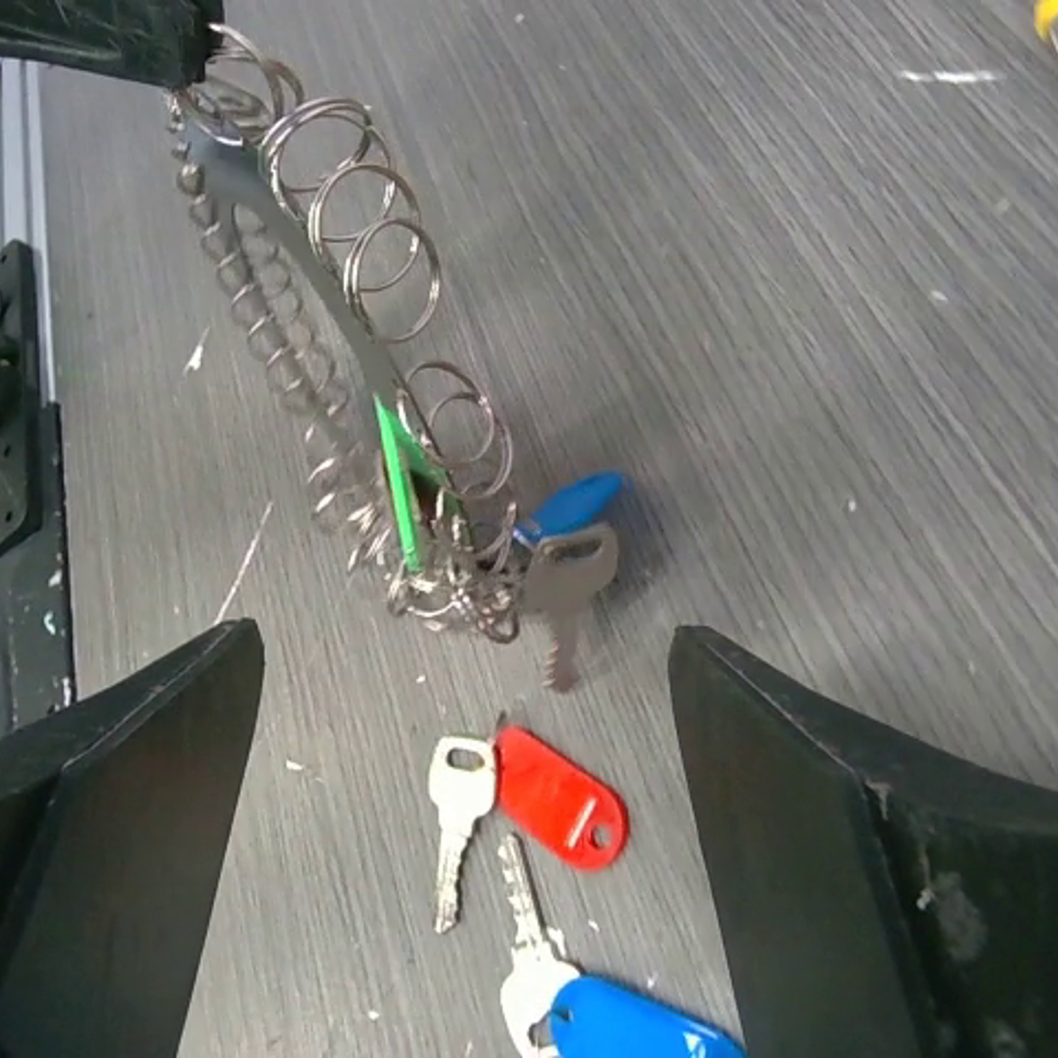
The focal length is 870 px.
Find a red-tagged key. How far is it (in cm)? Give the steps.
Pixel: (563, 805)
Edge pixels: (499, 764), (621, 848)
Apparent size = sqrt((621 - 499)**2 + (848 - 764)**2) = 148 px
Actual size ~ 3.9 cm
Depth = focal length * actual size / apparent size = 870 * 3.9 / 148 = 22.9 cm
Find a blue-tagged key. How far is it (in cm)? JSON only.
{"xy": [602, 1019], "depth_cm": 20.1}
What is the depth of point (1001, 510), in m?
0.186
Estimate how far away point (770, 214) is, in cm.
23.6
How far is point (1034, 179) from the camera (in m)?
0.199
